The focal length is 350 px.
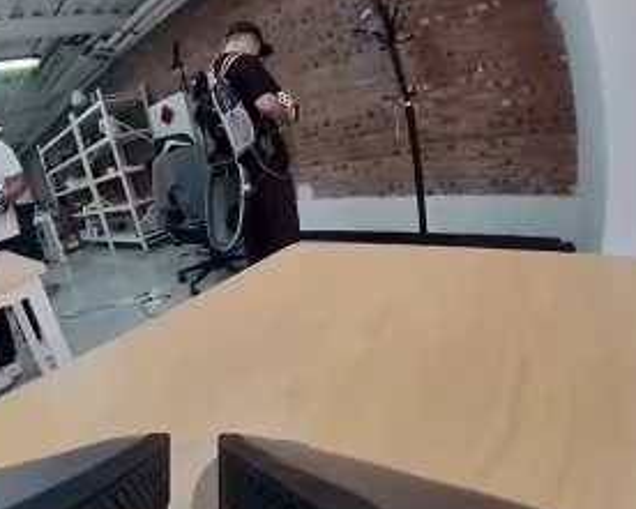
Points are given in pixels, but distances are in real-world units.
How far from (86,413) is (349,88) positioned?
2.750 metres

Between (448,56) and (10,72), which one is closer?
(448,56)

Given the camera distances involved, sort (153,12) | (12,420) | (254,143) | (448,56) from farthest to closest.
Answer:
(153,12)
(448,56)
(254,143)
(12,420)

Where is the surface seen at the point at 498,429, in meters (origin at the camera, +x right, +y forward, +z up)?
(0.123, 0.218, -0.109)

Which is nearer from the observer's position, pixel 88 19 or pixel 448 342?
pixel 448 342

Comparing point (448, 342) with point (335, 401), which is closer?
point (335, 401)

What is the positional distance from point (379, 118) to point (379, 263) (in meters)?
2.315

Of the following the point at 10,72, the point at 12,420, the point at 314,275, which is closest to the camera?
the point at 12,420

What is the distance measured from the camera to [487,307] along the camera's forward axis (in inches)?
14.25

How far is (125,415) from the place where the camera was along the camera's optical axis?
251 millimetres

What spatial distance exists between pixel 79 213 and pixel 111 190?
34.36 inches

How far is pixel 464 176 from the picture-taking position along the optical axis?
7.977ft

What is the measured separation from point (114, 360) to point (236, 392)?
0.549 feet

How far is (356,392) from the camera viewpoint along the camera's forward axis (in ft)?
0.886

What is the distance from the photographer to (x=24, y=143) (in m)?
4.311

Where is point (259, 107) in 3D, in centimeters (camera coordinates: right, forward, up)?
(-24.5, 156.9, 69.3)

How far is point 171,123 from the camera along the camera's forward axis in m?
2.758

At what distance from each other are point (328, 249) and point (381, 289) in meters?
0.189

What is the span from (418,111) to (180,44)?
2468mm

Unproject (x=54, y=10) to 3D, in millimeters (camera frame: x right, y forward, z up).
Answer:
(-2467, 2471, 2637)

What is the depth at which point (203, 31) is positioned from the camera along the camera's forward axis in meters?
2.956

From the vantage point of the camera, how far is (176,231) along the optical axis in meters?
2.364

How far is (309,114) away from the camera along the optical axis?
9.259ft
